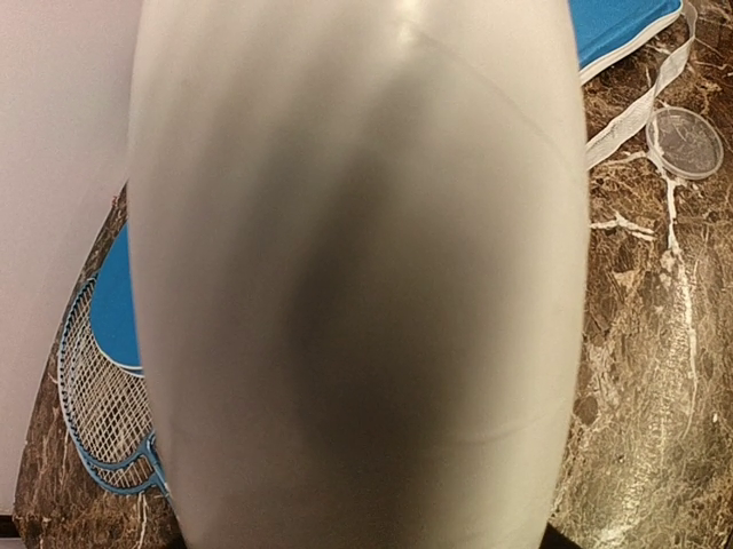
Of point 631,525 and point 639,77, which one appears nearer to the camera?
point 631,525

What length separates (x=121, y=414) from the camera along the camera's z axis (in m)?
0.321

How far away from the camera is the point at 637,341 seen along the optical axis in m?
0.190

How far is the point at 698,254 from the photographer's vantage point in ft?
0.616

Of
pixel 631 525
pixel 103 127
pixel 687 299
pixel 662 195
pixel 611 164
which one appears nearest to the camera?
pixel 631 525

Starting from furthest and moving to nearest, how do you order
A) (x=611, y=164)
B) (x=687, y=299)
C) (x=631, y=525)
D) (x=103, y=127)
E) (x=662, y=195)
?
(x=103, y=127)
(x=611, y=164)
(x=662, y=195)
(x=687, y=299)
(x=631, y=525)

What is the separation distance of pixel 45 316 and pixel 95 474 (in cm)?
27.0

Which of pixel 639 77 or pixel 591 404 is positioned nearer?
pixel 591 404

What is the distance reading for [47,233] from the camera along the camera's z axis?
0.420 metres

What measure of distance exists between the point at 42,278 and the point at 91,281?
11.9 centimetres

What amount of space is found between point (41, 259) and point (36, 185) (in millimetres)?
101

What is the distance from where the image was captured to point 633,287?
0.660 feet

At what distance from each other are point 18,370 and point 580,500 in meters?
0.658

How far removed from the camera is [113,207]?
0.474 metres

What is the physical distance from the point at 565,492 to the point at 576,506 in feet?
0.038

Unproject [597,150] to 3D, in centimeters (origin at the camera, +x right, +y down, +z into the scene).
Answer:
(17.2, -9.0, 23.4)

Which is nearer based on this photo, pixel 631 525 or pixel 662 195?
pixel 631 525

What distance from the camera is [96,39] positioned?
0.392 metres

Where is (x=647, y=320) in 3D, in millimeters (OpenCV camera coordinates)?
(176, 27, 191)

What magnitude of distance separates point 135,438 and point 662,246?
44.6 cm

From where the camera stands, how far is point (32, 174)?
0.381 metres

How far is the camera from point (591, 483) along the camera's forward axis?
0.173 metres

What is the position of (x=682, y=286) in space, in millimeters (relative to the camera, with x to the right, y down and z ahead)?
(204, 7, 187)
